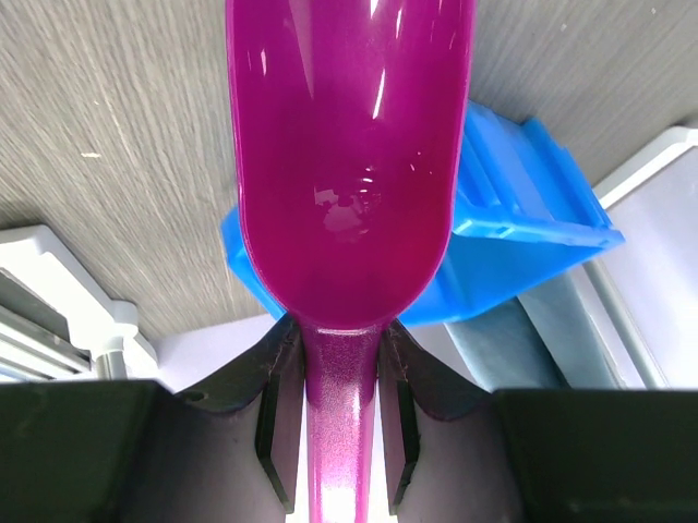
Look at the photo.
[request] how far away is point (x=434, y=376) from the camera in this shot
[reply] 8.1 cm
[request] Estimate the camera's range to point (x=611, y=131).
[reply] 39.4 cm
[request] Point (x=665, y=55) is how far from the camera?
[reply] 31.0 cm
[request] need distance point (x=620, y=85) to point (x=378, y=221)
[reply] 31.5 cm
